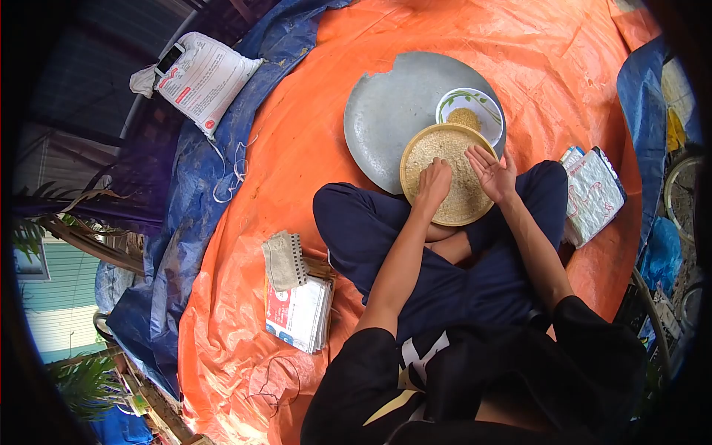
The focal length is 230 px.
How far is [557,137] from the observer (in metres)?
0.517

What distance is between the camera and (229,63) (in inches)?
26.22

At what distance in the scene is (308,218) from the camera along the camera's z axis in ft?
2.412

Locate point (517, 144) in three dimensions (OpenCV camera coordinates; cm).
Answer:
(47.7, -22.0, 56.8)

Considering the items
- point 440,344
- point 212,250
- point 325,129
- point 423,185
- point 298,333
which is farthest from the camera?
point 212,250

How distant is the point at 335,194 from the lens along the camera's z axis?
0.541 meters

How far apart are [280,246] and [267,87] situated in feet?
2.077

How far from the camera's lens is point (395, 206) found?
579 millimetres

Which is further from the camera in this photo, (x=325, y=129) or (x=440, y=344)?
(x=325, y=129)

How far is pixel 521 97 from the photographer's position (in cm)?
55.8

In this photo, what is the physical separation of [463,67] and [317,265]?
78.3 centimetres

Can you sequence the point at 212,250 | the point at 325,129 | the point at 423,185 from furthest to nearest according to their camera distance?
1. the point at 212,250
2. the point at 325,129
3. the point at 423,185

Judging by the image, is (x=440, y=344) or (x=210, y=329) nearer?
(x=440, y=344)

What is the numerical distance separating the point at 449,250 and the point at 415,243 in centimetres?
15.9

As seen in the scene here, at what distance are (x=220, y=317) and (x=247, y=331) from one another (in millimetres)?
156

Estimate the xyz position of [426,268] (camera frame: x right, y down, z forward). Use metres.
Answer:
(0.132, 0.113, 0.465)

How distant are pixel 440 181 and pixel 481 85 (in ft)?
1.269

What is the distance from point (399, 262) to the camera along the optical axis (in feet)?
1.376

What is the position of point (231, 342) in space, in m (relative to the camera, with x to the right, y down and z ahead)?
(-0.603, 0.581, 0.790)

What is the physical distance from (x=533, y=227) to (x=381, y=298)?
346 mm

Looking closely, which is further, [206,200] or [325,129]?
[206,200]

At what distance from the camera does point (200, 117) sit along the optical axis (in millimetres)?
737

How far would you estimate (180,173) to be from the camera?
80.0cm
